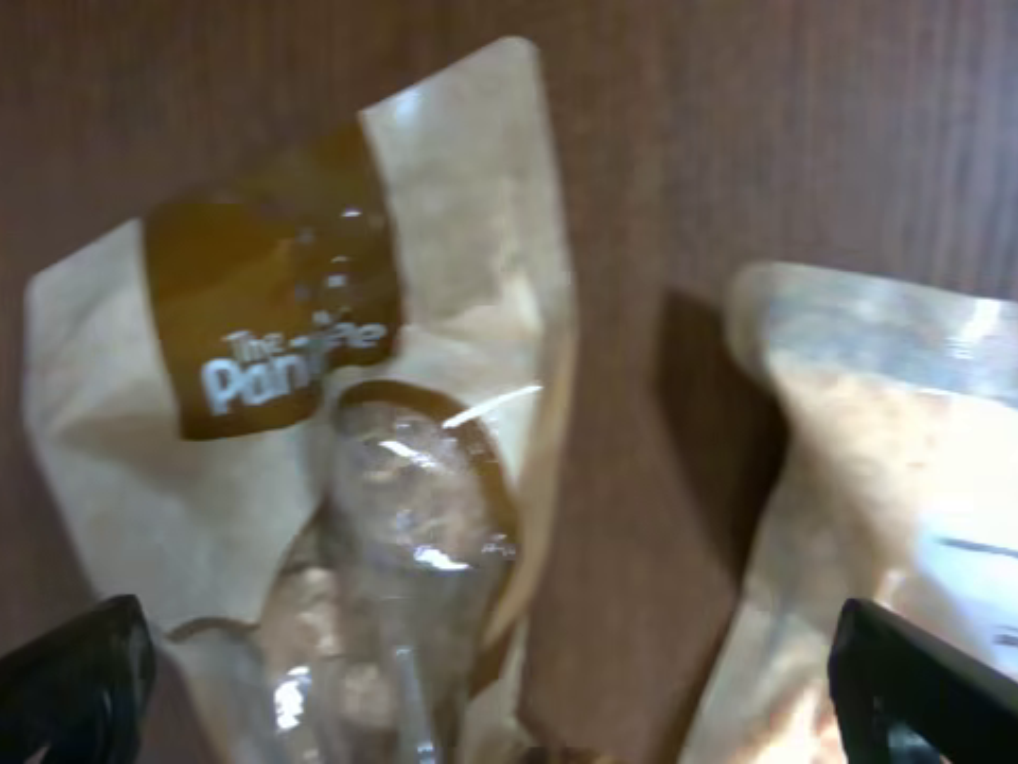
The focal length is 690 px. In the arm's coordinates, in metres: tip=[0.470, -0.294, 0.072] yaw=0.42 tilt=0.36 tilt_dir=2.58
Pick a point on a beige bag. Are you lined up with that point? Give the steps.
Beige bag: pixel (308, 325)
Spot straight below the gripper: (540, 518)
Error right in the image ~ -0.062 m
Error up in the image ~ 0.038 m
Image right, in the arm's axes = (cos(yaw), sin(yaw)) = (cos(0.42), sin(0.42)) = (0.913, 0.408)
Image up, in the arm's axes = (-sin(yaw), cos(yaw)) = (-0.408, 0.913)
Move = error right * image right + error up * image up = -0.062 * (0.913, 0.408) + 0.038 * (-0.408, 0.913) = (-0.072, 0.009) m
Target = tip + move = (0.470, -0.294) + (-0.072, 0.009) = (0.398, -0.285) m
Length of the move = sqrt((-0.072)**2 + 0.009**2) = 0.073 m
Lined up (within 0.02 m)? 0.073 >= 0.02, so no
